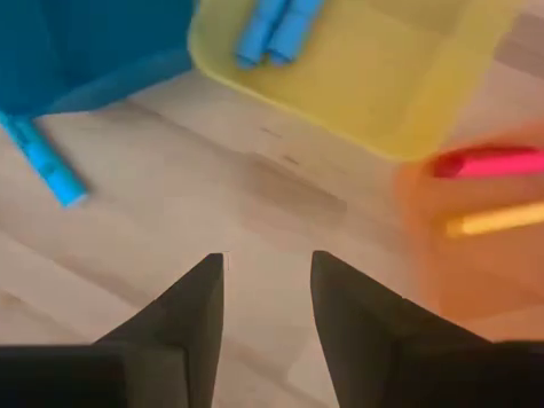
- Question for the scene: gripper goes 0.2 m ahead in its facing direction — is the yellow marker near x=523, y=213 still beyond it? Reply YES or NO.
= NO
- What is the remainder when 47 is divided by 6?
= The remainder is 5.
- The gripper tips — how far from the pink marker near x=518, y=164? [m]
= 0.182
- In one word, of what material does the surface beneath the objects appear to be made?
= Wood
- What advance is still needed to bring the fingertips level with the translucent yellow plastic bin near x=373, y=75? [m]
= 0.142
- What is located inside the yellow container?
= Two blue, marker-like objects are inside the yellow container.
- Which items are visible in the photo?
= The photo shows a blue bin, a yellow bin, an orange bin, three blue markers, a pink marker, a yellow-orange marker and two black gripper fingers.
